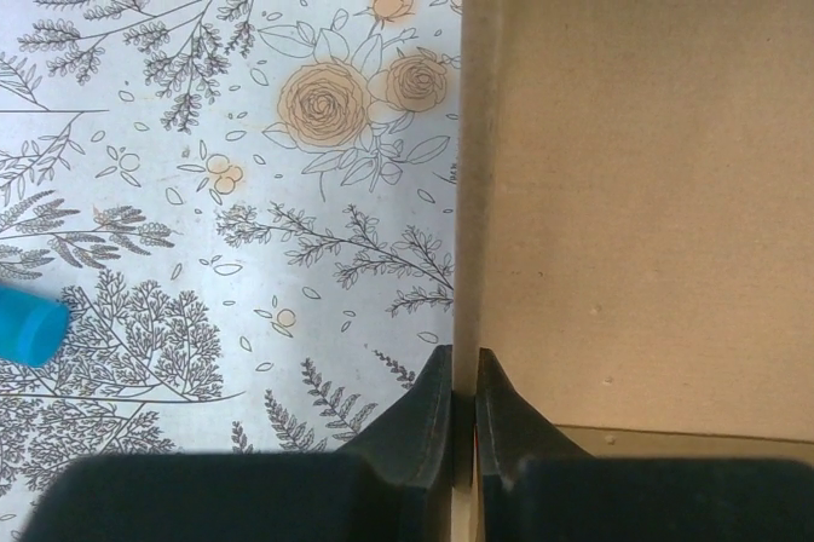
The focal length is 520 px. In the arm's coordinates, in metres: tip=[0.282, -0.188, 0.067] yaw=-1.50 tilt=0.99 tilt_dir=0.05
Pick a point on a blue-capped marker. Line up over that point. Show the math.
Blue-capped marker: pixel (11, 321)
Going straight down, the gripper lands at: (463, 359)
Gap right in the image ≈ -0.171 m
Gap up in the image ≈ 0.013 m
Image right, in the arm's axes = (cos(yaw), sin(yaw)) = (cos(-1.50), sin(-1.50)) = (0.071, -0.997)
Image up, in the arm's axes = (-sin(yaw), cos(yaw)) = (0.997, 0.071)
Move = gap right × image right + gap up × image up = -0.171 × (0.071, -0.997) + 0.013 × (0.997, 0.071) = (0.001, 0.171) m
Goal = tip + move = (0.282, -0.188) + (0.001, 0.171) = (0.283, -0.017) m
Length of the move = √(0.001² + 0.171²) = 0.171 m
Already lined up (within 0.02 m)? 0.171 ≥ 0.02, so no
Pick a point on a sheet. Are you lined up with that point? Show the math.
Sheet: pixel (207, 139)
Going straight down, the gripper lands at: (463, 359)
Gap right in the image ≈ -0.110 m
Gap up in the image ≈ 0.092 m
Image right, in the arm's axes = (cos(yaw), sin(yaw)) = (cos(-1.50), sin(-1.50)) = (0.071, -0.997)
Image up, in the arm's axes = (-sin(yaw), cos(yaw)) = (0.997, 0.071)
Move = gap right × image right + gap up × image up = -0.110 × (0.071, -0.997) + 0.092 × (0.997, 0.071) = (0.084, 0.116) m
Goal = tip + move = (0.282, -0.188) + (0.084, 0.116) = (0.366, -0.072) m
Length of the move = √(0.084² + 0.116²) = 0.143 m
Lined up (within 0.02 m)? 0.143 ≥ 0.02, so no
